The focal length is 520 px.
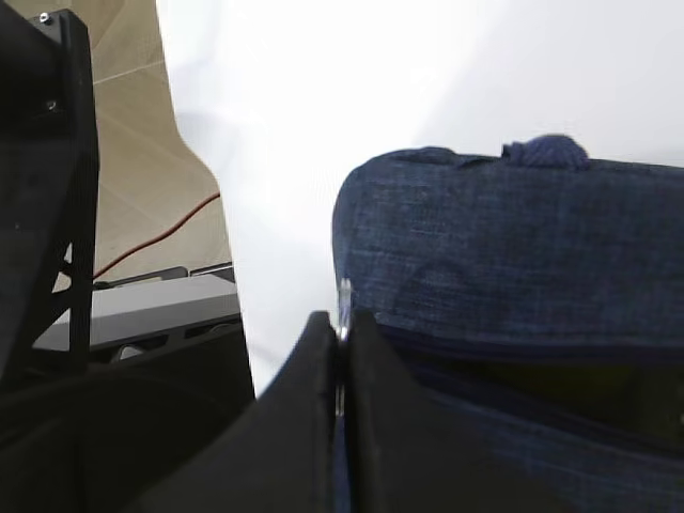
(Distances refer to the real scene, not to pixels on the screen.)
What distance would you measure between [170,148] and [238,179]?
1.102 meters

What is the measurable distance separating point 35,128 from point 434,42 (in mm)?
307

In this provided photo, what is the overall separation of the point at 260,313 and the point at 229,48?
0.701 ft

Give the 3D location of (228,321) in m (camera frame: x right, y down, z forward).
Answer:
(-0.210, 0.151, 0.948)

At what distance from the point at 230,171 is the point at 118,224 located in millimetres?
1124

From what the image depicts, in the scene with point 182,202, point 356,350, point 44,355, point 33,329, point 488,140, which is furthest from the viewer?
point 182,202

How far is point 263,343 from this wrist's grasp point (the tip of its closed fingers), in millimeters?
258

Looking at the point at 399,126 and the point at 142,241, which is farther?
the point at 142,241

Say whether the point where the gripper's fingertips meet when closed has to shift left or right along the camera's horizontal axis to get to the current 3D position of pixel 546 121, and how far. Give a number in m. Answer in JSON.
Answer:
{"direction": "right", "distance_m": 0.139}

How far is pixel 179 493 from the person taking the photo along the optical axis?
58mm

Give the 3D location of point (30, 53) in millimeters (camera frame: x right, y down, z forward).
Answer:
(-224, -131, 377)

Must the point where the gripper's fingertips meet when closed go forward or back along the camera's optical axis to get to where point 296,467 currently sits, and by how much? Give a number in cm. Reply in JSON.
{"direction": "back", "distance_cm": 5.8}

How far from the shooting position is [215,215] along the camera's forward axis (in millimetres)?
1379

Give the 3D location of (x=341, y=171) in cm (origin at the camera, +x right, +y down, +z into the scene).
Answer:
(-0.2, -4.8, 38.1)

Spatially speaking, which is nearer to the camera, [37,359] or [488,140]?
[488,140]

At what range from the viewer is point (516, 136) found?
0.361 m

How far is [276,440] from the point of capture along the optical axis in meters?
0.070

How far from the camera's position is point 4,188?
418 millimetres

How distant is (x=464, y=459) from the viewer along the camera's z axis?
0.216 ft

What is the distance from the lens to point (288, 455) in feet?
0.219

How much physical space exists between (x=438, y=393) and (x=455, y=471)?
0.346 ft

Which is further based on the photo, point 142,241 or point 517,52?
point 142,241

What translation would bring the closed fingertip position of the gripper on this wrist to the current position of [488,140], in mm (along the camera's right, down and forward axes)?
(101, -93, 243)

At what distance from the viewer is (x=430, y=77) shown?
383 millimetres

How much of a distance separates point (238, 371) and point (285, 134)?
0.482 meters

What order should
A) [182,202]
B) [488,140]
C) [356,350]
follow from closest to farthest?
[356,350], [488,140], [182,202]

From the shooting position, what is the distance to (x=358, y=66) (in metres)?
0.397
